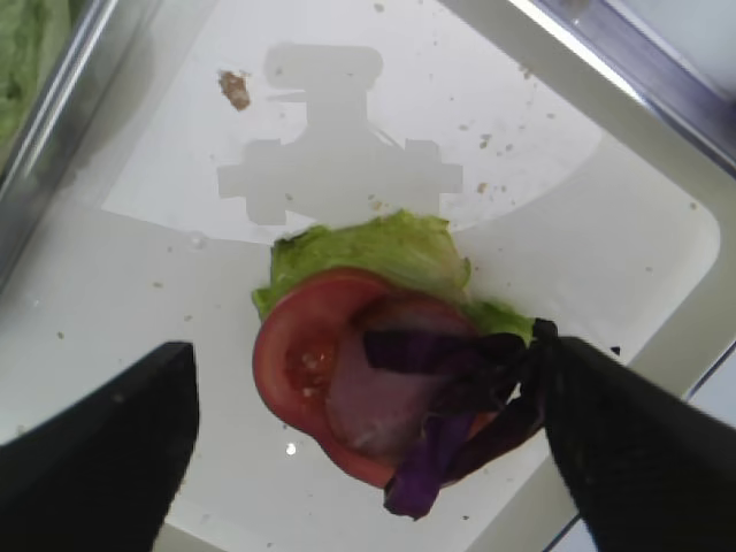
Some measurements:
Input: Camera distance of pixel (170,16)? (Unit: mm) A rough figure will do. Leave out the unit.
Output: 183
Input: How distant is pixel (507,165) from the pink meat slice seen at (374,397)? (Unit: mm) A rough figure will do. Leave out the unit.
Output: 95
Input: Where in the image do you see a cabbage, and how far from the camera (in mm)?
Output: (460,397), 176 millimeters
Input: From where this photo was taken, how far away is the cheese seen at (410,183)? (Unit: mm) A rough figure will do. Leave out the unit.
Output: Not found.
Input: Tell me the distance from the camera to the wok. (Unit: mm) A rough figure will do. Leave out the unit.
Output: Not visible.
